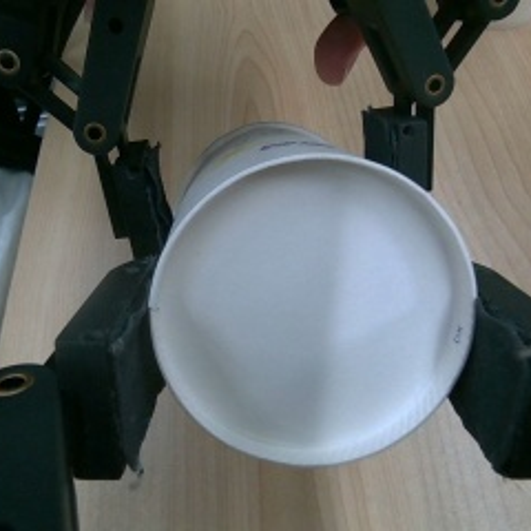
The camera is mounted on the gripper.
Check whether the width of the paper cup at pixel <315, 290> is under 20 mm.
No.
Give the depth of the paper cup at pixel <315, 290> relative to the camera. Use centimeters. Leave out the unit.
7.9
